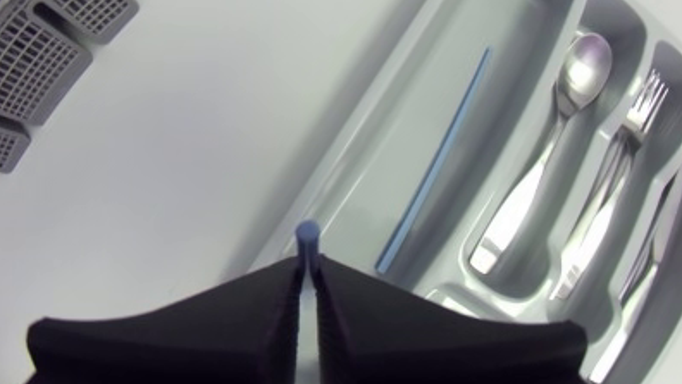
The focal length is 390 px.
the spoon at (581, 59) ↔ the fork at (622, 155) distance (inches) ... 3.2
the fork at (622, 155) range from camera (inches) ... 9.7
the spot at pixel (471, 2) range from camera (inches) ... 10.4
